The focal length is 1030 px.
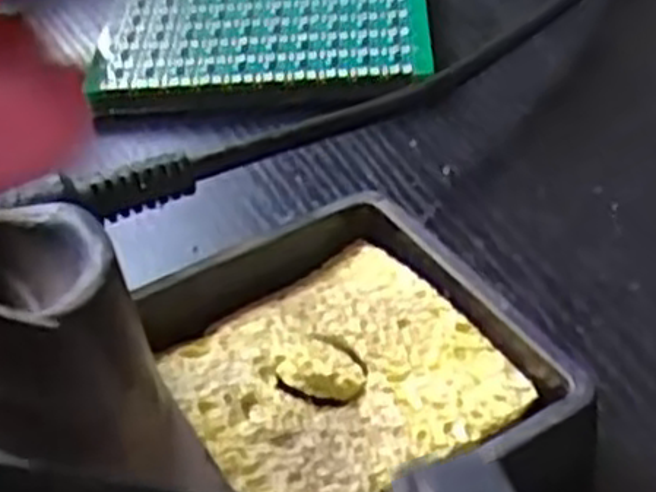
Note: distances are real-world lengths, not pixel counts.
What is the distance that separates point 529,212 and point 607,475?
0.249 ft

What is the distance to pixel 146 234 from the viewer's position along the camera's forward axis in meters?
0.204

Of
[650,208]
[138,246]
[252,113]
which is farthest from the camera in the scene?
[252,113]

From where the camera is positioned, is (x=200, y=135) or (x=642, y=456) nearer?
(x=642, y=456)

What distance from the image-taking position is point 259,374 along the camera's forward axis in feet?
0.612

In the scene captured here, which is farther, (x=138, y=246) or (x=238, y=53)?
(x=238, y=53)

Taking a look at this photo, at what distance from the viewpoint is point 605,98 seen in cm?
27.4

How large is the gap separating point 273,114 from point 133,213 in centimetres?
8.9

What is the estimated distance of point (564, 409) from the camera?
16.6 centimetres

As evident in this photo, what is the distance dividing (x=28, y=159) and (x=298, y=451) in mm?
174

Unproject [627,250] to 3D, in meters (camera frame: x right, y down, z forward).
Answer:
(0.066, 0.001, 0.230)

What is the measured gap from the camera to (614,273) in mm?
226

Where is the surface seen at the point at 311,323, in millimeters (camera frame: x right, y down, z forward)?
(-3, 15, 195)

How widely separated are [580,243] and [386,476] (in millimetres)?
87

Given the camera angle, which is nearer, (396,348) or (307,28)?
(396,348)

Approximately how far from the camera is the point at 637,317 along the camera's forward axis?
0.714 ft

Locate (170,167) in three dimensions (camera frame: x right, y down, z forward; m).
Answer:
(-0.031, -0.015, 0.202)

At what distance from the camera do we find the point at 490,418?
6.96 inches

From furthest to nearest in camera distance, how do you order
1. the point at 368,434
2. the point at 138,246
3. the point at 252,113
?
the point at 252,113
the point at 138,246
the point at 368,434

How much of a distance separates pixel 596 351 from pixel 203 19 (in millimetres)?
159

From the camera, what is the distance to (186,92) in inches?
11.00

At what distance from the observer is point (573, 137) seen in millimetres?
265
